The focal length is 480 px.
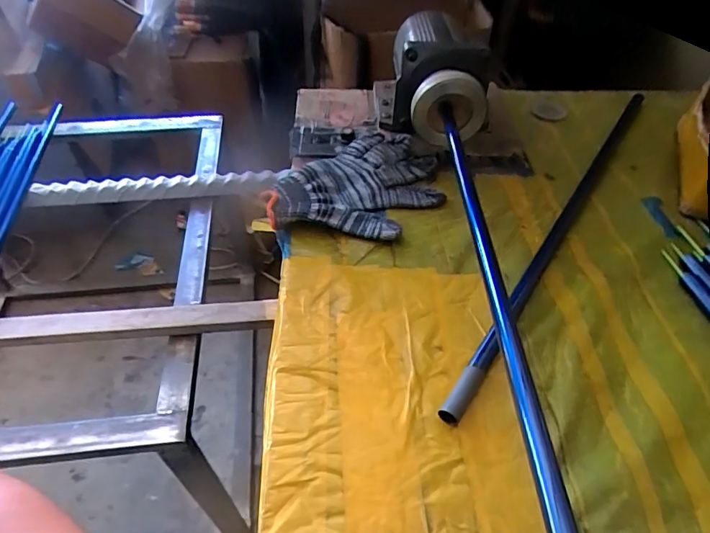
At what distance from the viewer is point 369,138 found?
1.715ft

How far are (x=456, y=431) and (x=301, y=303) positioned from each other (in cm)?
15.6

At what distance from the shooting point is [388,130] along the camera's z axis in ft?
1.798

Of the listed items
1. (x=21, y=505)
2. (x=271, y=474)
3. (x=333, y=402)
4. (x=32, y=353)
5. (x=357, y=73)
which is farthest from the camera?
(x=32, y=353)

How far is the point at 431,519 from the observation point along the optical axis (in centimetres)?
29.6

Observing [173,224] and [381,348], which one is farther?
[173,224]

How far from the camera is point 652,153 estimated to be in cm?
53.4

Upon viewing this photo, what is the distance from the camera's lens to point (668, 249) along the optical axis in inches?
17.55

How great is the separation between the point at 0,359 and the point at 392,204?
1107 mm

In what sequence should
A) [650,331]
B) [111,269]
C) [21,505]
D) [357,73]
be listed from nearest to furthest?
[21,505], [650,331], [357,73], [111,269]

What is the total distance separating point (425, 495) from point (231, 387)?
0.887m

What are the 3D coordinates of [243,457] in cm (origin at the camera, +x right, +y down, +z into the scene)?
(-23.2, 39.5, 99.7)

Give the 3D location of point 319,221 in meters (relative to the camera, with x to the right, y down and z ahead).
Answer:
(-0.033, -0.042, 0.447)

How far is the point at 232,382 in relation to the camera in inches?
44.31

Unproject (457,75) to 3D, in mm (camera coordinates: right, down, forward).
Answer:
(97, -180, 453)

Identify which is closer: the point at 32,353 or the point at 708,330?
the point at 708,330

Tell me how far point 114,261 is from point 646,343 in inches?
53.15

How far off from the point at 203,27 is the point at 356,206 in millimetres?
851

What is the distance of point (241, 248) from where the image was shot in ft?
4.425

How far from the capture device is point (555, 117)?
1.882 ft

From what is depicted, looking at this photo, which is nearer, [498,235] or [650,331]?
[650,331]

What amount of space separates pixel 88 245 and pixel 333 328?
1313 millimetres

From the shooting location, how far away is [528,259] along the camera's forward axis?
439mm
